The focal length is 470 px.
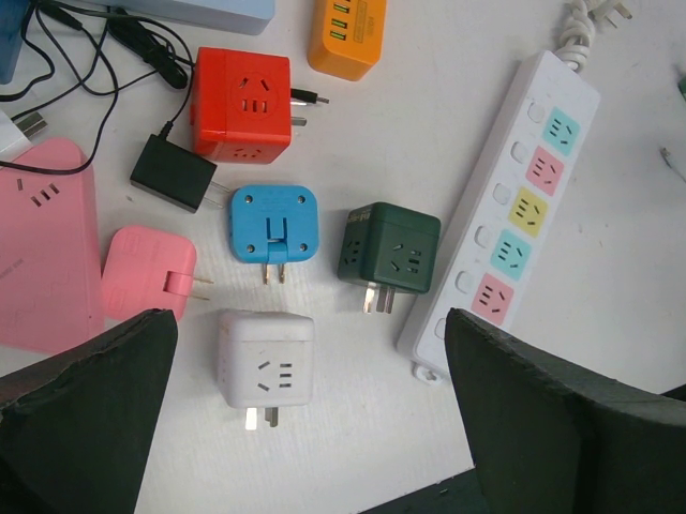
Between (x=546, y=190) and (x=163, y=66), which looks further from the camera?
(x=546, y=190)

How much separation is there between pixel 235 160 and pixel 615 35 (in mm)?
470

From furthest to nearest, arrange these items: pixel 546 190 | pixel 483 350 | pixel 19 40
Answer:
pixel 546 190 → pixel 19 40 → pixel 483 350

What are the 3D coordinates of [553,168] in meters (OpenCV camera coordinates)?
(0.187, -0.079, 0.425)

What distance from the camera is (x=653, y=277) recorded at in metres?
0.521

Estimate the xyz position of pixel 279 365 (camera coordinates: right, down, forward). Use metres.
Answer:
(-0.041, 0.070, 0.297)

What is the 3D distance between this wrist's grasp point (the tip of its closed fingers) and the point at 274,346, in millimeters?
157

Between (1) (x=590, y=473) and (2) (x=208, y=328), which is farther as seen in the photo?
(2) (x=208, y=328)

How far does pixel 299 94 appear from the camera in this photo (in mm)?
367

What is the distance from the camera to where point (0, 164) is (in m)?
0.257

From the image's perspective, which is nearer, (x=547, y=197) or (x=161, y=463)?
(x=161, y=463)

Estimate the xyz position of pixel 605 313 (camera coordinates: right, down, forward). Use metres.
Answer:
(0.268, 0.058, 0.490)

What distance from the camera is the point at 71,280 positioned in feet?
0.888

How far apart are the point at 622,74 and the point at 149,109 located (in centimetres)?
50.7

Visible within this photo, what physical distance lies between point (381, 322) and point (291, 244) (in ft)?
0.346

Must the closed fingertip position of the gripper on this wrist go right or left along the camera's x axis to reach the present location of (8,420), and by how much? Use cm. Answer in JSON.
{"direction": "left", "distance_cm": 4.0}

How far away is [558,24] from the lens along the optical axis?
0.500 meters

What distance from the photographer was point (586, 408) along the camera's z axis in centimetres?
7.4

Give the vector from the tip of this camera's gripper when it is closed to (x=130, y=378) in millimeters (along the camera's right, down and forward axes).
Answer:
(-42, 10, -38)

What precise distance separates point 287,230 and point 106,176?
0.133 meters

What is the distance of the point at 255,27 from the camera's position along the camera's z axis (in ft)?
1.139

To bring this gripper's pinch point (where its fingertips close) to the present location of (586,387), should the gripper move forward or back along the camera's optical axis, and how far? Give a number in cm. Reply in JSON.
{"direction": "back", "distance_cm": 6.4}

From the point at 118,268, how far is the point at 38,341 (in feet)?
0.218

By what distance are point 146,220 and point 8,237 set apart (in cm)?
8.5

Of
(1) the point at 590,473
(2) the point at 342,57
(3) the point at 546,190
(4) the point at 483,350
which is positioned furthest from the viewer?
(3) the point at 546,190

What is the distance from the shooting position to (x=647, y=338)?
510 millimetres

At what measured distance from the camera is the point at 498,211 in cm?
40.2
